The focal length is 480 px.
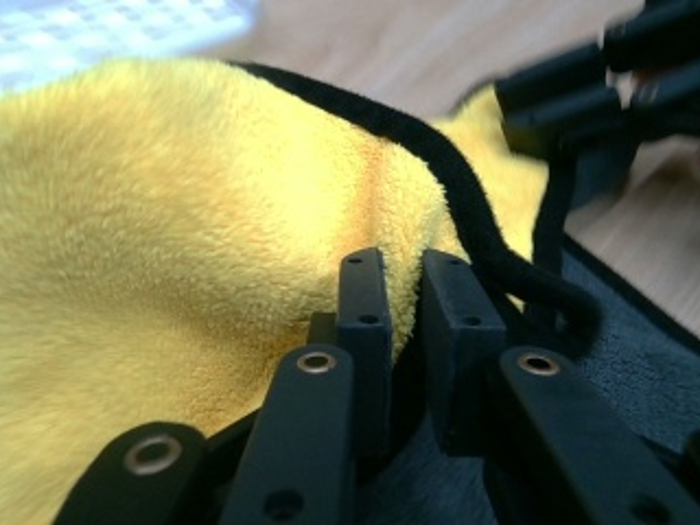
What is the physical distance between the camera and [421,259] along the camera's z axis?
113 millimetres

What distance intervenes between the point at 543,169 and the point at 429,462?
12.3 cm

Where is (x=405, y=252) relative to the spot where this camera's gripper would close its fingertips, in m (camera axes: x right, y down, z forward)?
(0.003, -0.010, 0.003)

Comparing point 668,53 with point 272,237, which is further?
point 668,53

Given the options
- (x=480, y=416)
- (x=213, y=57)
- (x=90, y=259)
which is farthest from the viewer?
(x=213, y=57)

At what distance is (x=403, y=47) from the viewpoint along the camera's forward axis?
0.26m

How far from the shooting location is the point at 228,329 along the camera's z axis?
11.2cm

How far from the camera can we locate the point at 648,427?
0.434ft

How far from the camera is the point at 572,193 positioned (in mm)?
177

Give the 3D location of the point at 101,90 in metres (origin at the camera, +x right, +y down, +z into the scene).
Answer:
(-0.065, -0.045, 0.124)

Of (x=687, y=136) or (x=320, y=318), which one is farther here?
(x=687, y=136)

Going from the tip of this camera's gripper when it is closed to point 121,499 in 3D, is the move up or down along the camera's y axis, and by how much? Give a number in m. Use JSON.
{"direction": "down", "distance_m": 0.018}

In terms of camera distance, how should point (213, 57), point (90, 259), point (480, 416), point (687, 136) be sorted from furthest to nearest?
point (213, 57), point (687, 136), point (90, 259), point (480, 416)

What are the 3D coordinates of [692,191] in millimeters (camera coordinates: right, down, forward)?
(166, -34, 227)

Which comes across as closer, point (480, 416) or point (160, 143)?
point (480, 416)

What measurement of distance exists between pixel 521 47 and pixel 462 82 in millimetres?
61

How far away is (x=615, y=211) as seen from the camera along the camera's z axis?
0.688 feet

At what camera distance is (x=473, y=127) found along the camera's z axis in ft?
0.64

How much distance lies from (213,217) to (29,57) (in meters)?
0.14

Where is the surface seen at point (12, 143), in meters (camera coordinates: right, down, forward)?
(-0.079, -0.028, 0.112)

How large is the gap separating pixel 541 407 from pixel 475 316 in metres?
0.02

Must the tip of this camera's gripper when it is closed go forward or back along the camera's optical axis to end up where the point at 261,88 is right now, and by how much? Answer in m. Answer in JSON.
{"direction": "forward", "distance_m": 0.040}

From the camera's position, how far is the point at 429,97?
0.23 metres

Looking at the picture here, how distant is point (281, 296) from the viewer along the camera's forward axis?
0.355 feet

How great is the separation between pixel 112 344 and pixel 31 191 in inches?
1.58

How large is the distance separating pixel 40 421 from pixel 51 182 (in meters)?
0.05

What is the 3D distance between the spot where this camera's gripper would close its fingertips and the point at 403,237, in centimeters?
1.5
